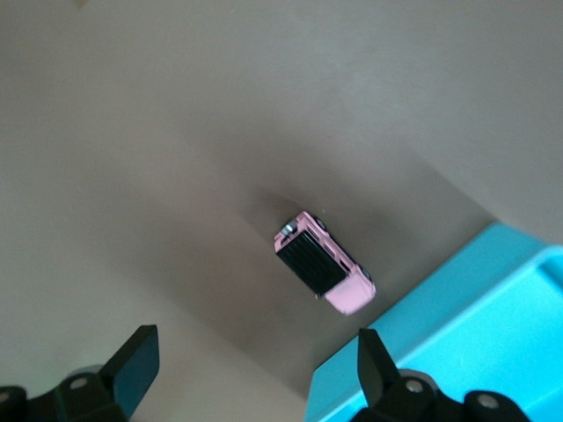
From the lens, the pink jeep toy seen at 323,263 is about 34.6 centimeters away.
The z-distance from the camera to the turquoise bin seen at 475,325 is 40.7 centimeters.
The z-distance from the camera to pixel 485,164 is 35.8 centimeters.
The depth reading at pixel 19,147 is 41.3 centimeters.
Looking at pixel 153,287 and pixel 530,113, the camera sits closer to pixel 530,113.
